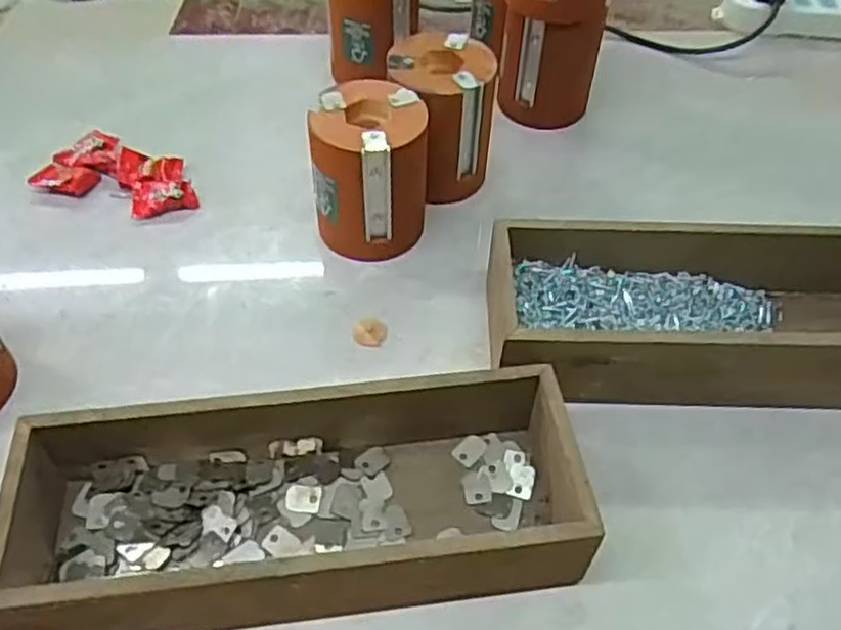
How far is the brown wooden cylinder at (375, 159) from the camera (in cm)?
52.8
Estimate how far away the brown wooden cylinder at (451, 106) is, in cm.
57.0
